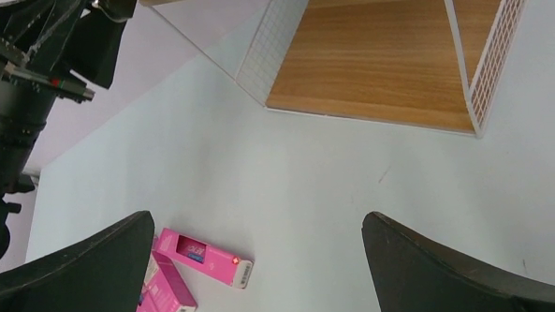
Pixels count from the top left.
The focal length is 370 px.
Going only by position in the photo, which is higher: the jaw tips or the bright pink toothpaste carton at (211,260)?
the jaw tips

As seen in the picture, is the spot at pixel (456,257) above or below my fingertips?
below

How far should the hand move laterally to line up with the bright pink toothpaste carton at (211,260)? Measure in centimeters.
left by 6.3 centimeters

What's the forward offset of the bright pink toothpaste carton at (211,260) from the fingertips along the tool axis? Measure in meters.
0.137 meters

